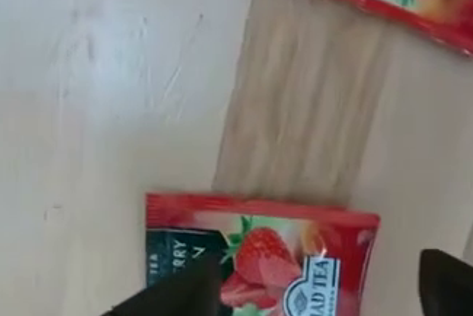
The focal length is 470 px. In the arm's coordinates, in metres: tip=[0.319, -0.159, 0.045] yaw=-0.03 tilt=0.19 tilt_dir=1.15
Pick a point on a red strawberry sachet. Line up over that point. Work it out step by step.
Red strawberry sachet: at (294, 246)
Where the gripper would land: (298, 223)
Error right in the image: about -0.002 m
Error up in the image: about -0.008 m
Image right, in the arm's axes = (cos(yaw), sin(yaw)) = (cos(-0.03), sin(-0.03)) = (1.000, -0.030)
Image up, in the arm's axes = (-sin(yaw), cos(yaw)) = (0.030, 1.000)
Move = error right * image right + error up * image up = -0.002 * (1.000, -0.030) + (-0.008) * (0.030, 1.000) = (-0.002, -0.008) m
Target = tip + move = (0.319, -0.159) + (-0.002, -0.008) = (0.317, -0.167) m
Length of the move = sqrt((-0.002)^2 + (-0.008)^2) = 0.008 m
Lined up before moving (within 0.02 m)? 0.008 < 0.02, so yes
